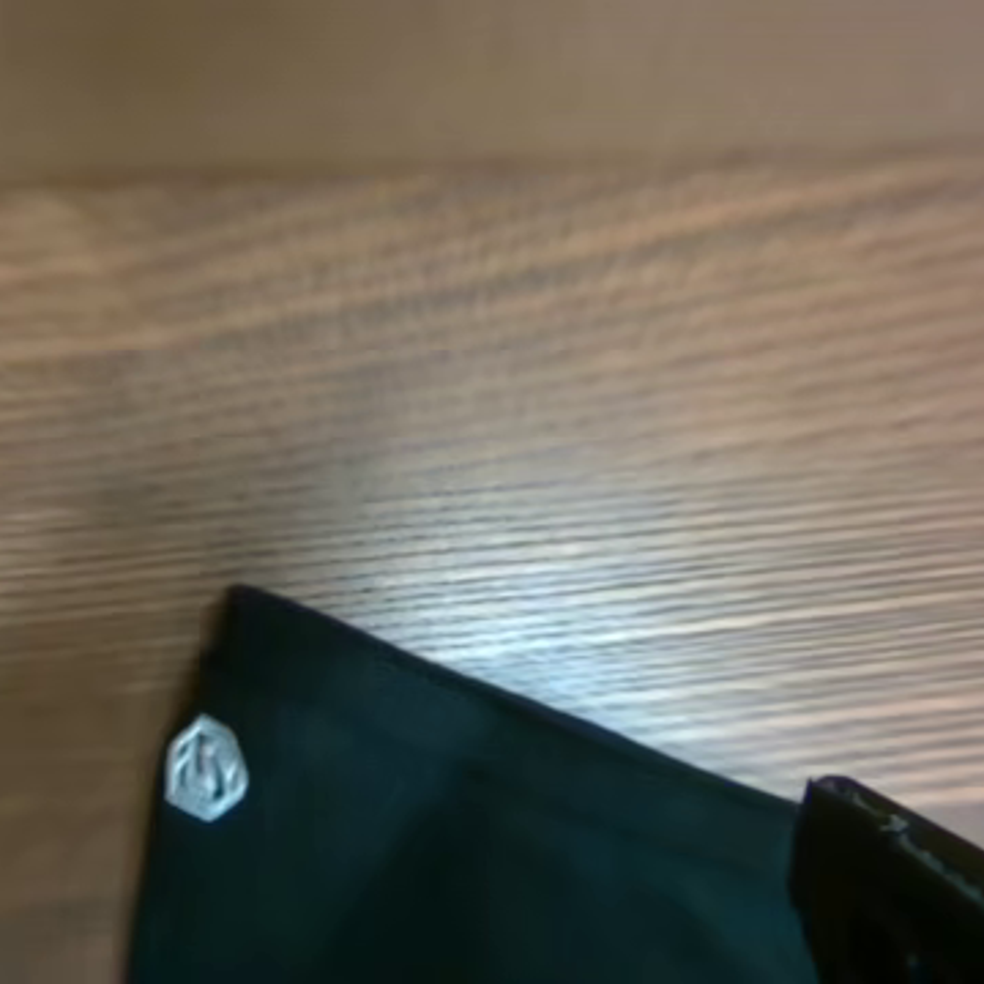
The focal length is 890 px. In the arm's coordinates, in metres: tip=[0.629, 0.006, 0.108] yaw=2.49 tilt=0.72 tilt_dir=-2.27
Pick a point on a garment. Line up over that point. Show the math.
Garment: at (463, 843)
Going straight down, the gripper lands at: (349, 772)
Gap right in the image ≈ 0.025 m
Gap up in the image ≈ -0.014 m
Image right, in the arm's axes = (cos(yaw), sin(yaw)) = (cos(2.49), sin(2.49)) = (-0.795, 0.606)
Image up, in the arm's axes = (-sin(yaw), cos(yaw)) = (-0.606, -0.795)
Move = gap right × image right + gap up × image up = 0.025 × (-0.795, 0.606) + (-0.014) × (-0.606, -0.795) = (-0.011, 0.026) m
New position = tip + move = (0.629, 0.006) + (-0.011, 0.026) = (0.618, 0.032) m
Length of the move = √((-0.011)² + 0.026²) = 0.028 m
Lined up before moving (within 0.02 m)? 0.028 ≥ 0.02, so no
